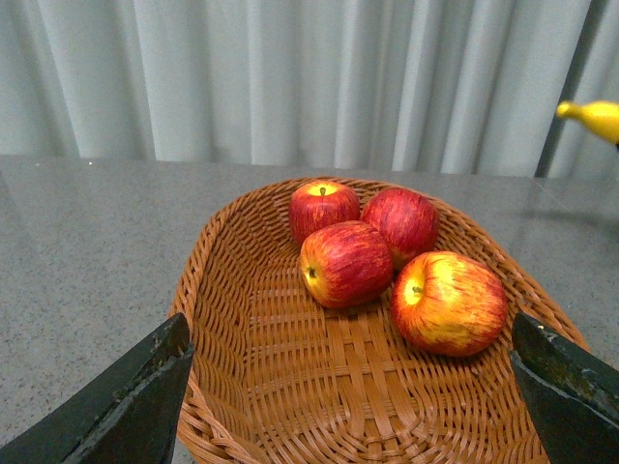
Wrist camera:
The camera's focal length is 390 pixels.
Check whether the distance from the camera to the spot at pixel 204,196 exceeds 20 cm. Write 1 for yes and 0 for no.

1

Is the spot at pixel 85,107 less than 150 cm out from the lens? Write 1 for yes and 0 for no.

1

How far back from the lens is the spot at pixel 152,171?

60.8 cm.

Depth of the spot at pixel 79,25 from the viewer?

55.8 cm.

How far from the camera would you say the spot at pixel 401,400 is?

23.9 cm.

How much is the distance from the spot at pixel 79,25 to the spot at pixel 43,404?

54.8 cm.

